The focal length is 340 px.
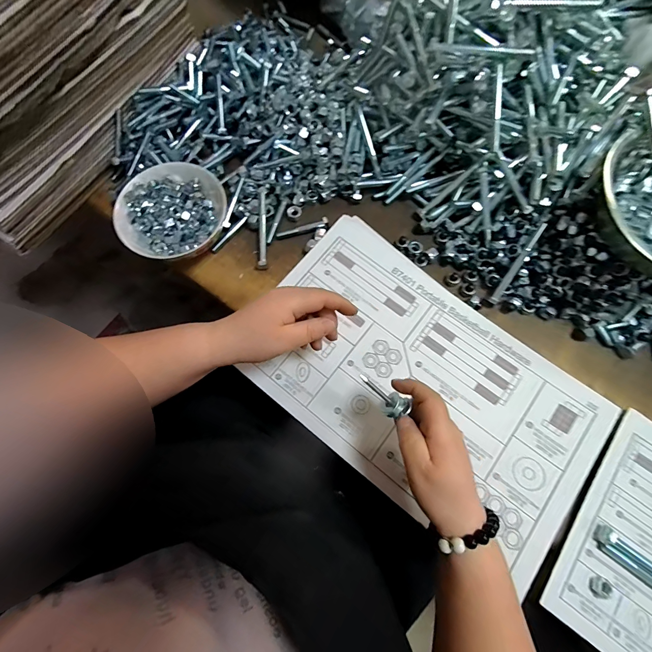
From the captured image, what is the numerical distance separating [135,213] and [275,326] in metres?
0.28

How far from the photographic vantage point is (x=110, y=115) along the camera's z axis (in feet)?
1.49

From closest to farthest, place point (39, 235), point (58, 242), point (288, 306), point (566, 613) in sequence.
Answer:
1. point (288, 306)
2. point (566, 613)
3. point (39, 235)
4. point (58, 242)

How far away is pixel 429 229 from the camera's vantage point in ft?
1.46

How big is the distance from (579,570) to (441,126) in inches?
19.81

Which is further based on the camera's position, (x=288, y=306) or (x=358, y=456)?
(x=358, y=456)

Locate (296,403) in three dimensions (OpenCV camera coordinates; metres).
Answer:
(-0.032, 0.085, 0.366)

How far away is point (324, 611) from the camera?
19.9cm

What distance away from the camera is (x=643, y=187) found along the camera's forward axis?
13.94 inches

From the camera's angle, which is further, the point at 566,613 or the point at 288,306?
the point at 566,613

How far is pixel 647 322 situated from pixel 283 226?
463 mm

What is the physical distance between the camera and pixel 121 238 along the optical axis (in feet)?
1.32

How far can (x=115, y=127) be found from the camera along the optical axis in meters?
0.46

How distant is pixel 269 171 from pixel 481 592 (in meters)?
0.50

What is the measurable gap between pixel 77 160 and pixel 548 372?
637 millimetres

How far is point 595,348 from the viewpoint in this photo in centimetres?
41.6

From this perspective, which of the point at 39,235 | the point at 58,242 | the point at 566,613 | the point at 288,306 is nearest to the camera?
the point at 288,306

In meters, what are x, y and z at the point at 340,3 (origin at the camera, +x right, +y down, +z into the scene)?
(0.023, -0.506, 0.528)

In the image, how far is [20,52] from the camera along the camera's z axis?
1.151 ft

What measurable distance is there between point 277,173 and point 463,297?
0.30 m

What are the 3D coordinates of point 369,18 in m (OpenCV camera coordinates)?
(0.067, -0.473, 0.517)

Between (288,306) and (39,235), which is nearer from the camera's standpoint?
(288,306)

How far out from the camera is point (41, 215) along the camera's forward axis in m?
0.43
